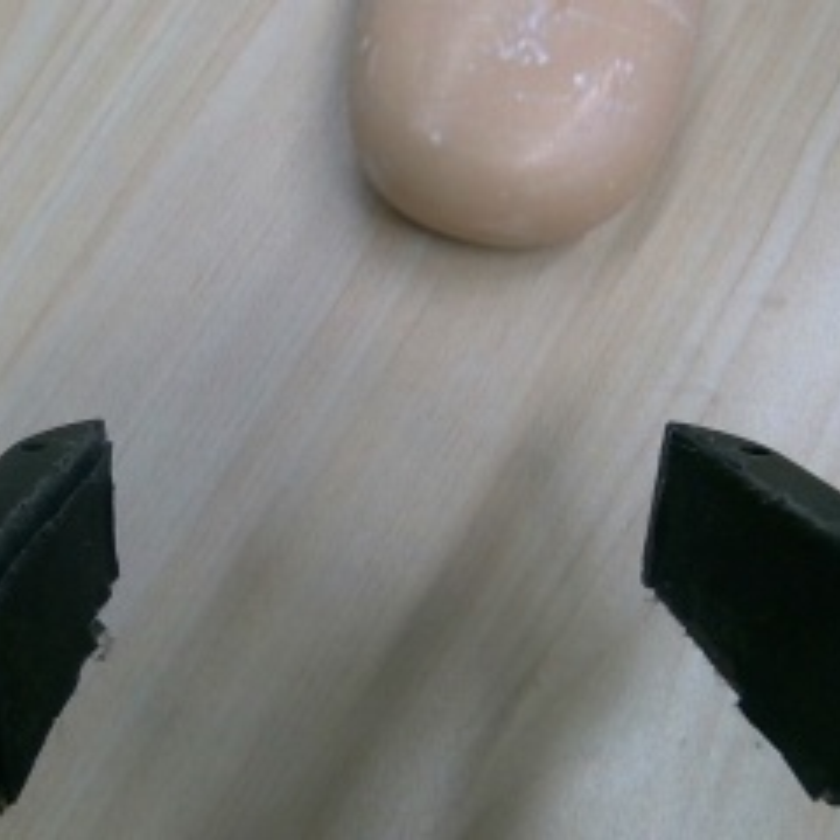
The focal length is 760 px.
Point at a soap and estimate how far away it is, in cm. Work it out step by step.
Pixel: (512, 96)
Endpoints: (351, 124), (673, 124)
Size in the image = 673 - 351 = 322 px
Actual size ~ 5.3 cm
Depth = focal length * actual size / size in the image = 760 * 5.3 / 322 = 12.5 cm
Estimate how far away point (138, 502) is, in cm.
13.7
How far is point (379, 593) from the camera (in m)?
0.13
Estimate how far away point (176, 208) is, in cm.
14.7
